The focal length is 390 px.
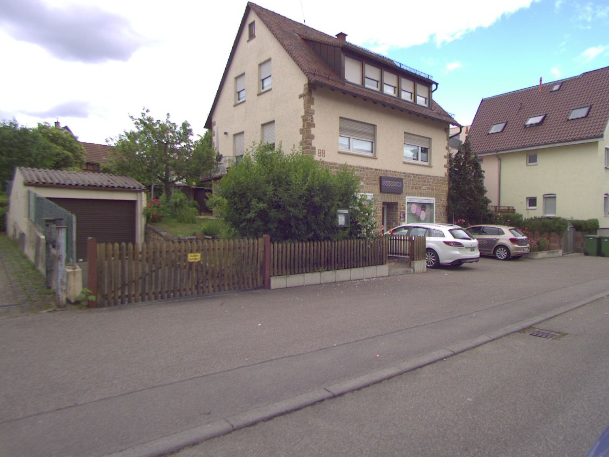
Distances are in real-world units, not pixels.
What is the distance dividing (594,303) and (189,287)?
8.12 meters

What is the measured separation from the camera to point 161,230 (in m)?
13.3

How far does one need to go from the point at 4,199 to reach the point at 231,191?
15382mm

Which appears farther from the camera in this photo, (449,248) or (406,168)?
(406,168)

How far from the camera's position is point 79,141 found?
45.4m

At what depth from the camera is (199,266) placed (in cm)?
743

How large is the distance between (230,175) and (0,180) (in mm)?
19226

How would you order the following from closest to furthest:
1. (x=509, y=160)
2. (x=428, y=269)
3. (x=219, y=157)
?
(x=428, y=269), (x=219, y=157), (x=509, y=160)

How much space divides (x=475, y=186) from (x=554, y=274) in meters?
9.77

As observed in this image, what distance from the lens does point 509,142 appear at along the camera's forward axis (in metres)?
28.5

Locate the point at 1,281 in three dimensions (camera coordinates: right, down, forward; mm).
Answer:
(-5896, 991, 7792)

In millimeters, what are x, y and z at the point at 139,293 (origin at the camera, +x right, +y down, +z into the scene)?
(-3260, 1238, 7869)

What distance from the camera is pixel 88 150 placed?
45.1 meters

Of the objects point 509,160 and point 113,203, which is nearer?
point 113,203

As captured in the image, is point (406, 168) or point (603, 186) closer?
point (406, 168)

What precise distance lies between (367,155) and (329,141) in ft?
7.31

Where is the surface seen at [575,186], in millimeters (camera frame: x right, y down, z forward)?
(17900, -2639, 25395)

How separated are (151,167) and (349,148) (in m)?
8.82

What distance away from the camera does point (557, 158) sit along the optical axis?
26209 millimetres

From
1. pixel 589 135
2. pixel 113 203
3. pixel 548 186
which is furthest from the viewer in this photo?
pixel 548 186

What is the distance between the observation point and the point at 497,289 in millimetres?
9203

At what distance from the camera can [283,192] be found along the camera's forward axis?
28.6ft

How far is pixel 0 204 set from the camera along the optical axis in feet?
59.7
